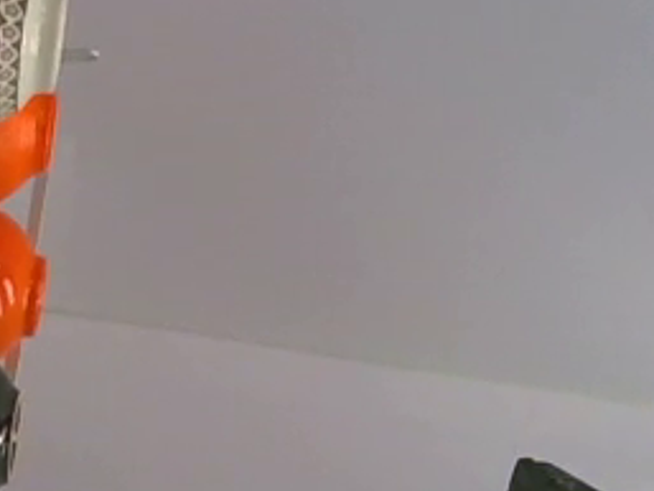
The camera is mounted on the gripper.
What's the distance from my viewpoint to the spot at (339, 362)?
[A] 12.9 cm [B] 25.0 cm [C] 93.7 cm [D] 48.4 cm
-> [C] 93.7 cm
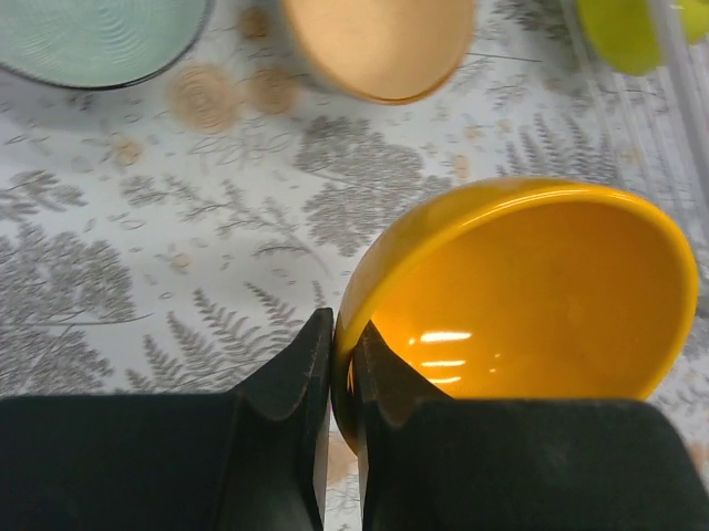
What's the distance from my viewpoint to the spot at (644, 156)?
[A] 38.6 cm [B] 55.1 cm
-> [A] 38.6 cm
